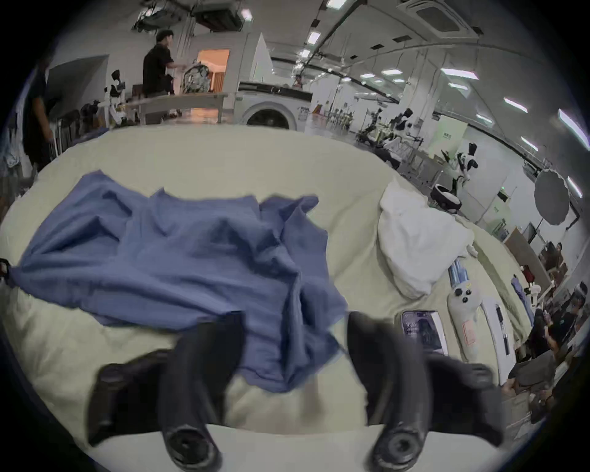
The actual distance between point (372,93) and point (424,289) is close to 742.2 cm.
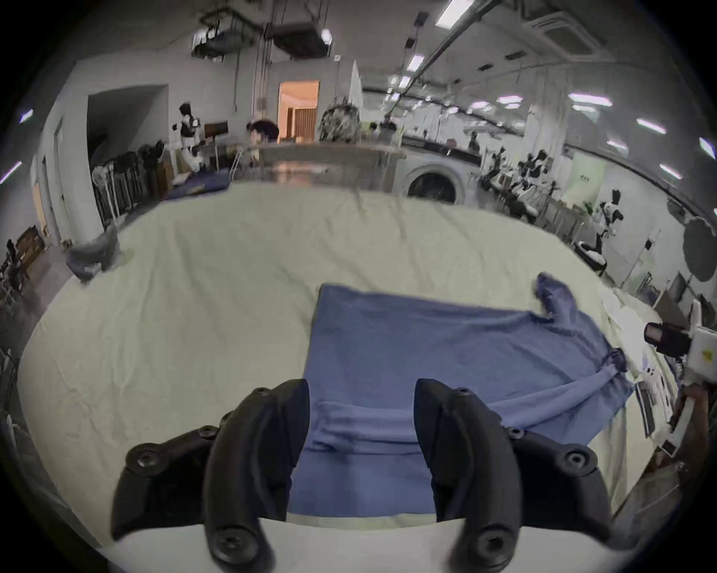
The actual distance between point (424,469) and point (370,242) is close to 41.9 cm.
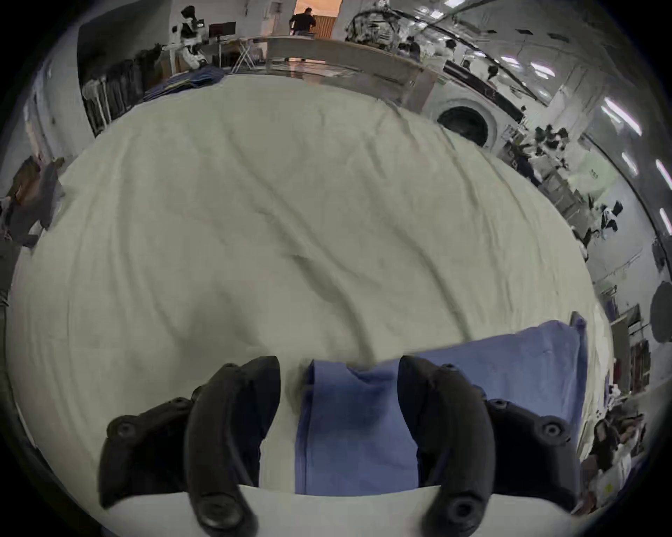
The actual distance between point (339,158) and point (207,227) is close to 17.8 cm.
